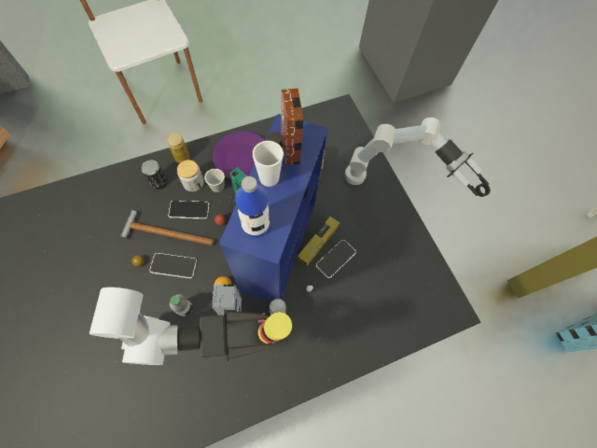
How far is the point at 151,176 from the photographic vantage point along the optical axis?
143.7 cm

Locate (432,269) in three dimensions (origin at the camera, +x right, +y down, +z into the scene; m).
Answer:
(0.508, 0.172, 1.443)

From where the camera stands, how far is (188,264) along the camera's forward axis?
55.33 inches

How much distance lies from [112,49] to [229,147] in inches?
39.16

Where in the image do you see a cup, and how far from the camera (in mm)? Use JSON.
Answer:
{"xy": [268, 157], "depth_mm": 974}

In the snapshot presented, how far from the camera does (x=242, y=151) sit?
5.302ft

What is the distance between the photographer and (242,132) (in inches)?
64.23

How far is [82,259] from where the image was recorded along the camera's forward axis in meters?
1.405

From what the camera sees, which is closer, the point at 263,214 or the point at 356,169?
the point at 263,214

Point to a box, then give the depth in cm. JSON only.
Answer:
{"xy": [226, 298], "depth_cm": 116.1}

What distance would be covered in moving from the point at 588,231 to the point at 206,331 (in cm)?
230.0

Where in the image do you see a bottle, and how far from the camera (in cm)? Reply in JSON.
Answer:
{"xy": [253, 207], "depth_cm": 80.5}

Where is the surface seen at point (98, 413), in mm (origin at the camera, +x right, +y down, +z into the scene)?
(-636, 600, 1209)

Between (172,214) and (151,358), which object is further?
(172,214)

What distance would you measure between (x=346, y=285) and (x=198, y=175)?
700 mm

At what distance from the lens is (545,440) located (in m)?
1.767

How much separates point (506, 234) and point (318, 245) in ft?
4.439

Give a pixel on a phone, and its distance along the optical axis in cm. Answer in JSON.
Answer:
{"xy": [173, 265], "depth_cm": 140.2}

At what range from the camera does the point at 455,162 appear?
134.5 centimetres

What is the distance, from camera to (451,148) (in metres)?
1.345

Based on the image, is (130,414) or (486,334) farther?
(486,334)
